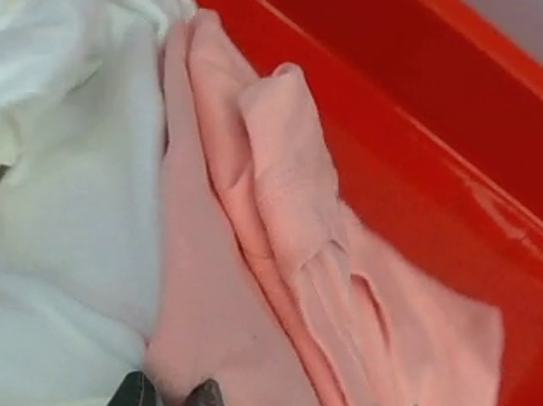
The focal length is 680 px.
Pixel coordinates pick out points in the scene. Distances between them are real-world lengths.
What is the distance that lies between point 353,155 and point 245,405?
0.804 ft

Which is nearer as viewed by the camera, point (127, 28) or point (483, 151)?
point (127, 28)

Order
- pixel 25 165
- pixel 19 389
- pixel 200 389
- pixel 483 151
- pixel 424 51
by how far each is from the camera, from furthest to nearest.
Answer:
pixel 483 151 → pixel 424 51 → pixel 25 165 → pixel 19 389 → pixel 200 389

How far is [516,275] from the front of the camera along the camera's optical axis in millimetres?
378

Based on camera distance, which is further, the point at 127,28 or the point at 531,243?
the point at 531,243

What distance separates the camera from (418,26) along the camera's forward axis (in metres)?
0.322

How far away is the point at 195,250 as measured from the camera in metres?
0.158

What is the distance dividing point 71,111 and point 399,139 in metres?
0.231

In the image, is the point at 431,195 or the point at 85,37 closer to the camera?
the point at 85,37

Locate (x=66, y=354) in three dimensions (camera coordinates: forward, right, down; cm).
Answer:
(15.0, -4.7, 3.5)

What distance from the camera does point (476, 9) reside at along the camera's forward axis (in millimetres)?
341

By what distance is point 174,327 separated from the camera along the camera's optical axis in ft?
0.465

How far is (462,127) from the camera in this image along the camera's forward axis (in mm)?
361

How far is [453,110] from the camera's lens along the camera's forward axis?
1.160ft

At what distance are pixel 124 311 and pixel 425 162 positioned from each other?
0.844 feet

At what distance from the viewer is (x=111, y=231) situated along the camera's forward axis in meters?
0.162

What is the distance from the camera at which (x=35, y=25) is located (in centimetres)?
18.0

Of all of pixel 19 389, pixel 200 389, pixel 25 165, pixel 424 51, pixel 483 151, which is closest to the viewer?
pixel 200 389

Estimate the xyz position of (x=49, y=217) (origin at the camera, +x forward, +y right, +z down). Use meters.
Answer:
(0.170, -0.057, 0.004)

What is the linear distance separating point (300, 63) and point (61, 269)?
0.236 metres

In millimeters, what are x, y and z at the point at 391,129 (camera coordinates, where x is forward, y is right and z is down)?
(377, 64, -39)

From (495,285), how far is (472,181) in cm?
5.8

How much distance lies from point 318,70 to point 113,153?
22.0 cm
